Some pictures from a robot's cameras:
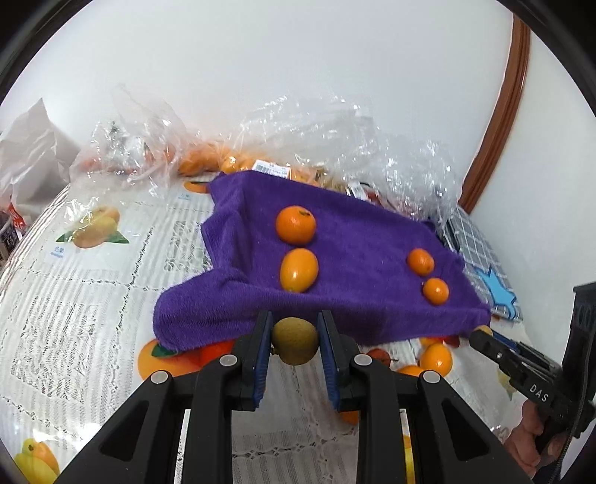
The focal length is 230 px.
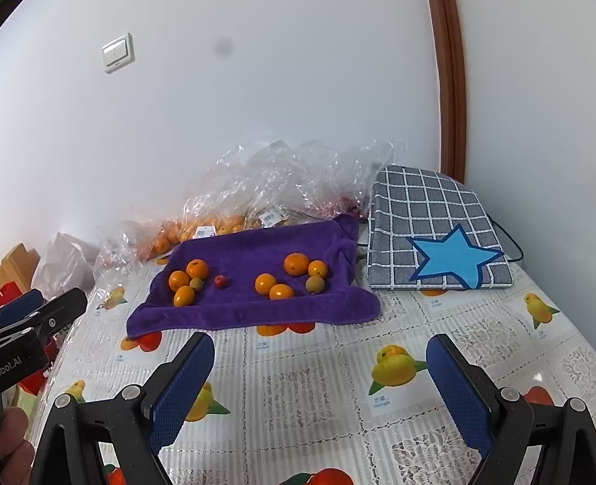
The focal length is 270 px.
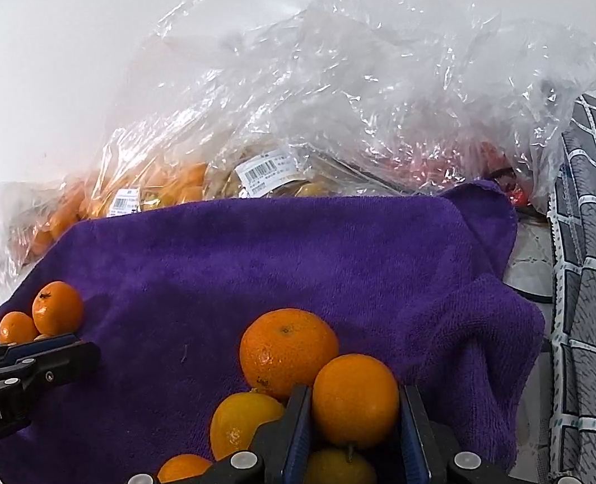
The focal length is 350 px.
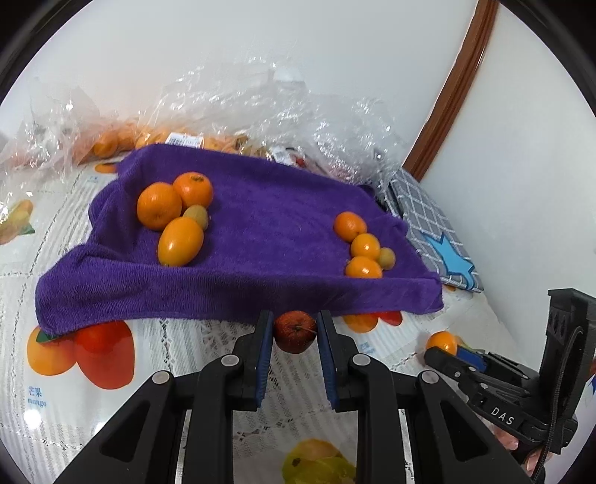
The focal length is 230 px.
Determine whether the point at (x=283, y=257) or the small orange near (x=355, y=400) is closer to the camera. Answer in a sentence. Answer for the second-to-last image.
In the comparison between the point at (x=283, y=257) and the small orange near (x=355, y=400), the closer to the camera is the small orange near (x=355, y=400).
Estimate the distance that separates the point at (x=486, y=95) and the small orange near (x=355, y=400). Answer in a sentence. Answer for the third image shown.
The 3D distance between the point at (x=486, y=95) and the small orange near (x=355, y=400) comes to 19.3 centimeters.
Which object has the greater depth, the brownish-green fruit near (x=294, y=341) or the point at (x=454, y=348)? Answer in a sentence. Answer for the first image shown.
Of the brownish-green fruit near (x=294, y=341) and the point at (x=454, y=348), the more distant from the viewpoint is the point at (x=454, y=348).
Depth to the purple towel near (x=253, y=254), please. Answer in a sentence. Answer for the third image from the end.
Along the camera's viewing axis, the purple towel near (x=253, y=254) is 53.1 centimeters out.
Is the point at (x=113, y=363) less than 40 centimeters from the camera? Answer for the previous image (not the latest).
Yes.
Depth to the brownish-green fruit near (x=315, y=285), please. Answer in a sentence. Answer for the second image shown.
By my estimate, the brownish-green fruit near (x=315, y=285) is 40.0 centimeters from the camera.
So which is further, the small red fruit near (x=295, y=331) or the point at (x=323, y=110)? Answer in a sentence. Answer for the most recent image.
Seen from the camera, of the small red fruit near (x=295, y=331) and the point at (x=323, y=110) the further one is the point at (x=323, y=110).
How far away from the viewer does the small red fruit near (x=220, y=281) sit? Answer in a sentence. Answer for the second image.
Measured from the camera, the small red fruit near (x=220, y=281) is 45.0 centimeters away.
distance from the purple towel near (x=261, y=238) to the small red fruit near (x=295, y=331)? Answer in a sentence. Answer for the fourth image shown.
Going straight from the purple towel near (x=261, y=238) to the small red fruit near (x=295, y=331) covers 12.9 centimeters.
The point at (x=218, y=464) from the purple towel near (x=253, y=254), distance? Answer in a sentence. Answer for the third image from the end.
The Euclidean distance from the point at (x=218, y=464) to the purple towel near (x=253, y=254) measures 38.1 centimeters.
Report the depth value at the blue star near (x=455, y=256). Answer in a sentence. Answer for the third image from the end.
Looking through the camera, the blue star near (x=455, y=256) is about 38.9 centimeters away.
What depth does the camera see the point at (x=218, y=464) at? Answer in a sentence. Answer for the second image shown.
From the lens, the point at (x=218, y=464) is about 20.8 centimeters away.
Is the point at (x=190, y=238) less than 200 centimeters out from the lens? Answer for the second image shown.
Yes.
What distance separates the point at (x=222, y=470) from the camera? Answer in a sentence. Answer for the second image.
The distance from the camera to the point at (x=222, y=470) is 20.2 centimeters.
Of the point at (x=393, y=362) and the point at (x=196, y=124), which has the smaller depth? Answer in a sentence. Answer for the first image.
Comparing how far the point at (x=393, y=362) and the point at (x=196, y=124) are from the camera, the nearer is the point at (x=393, y=362).
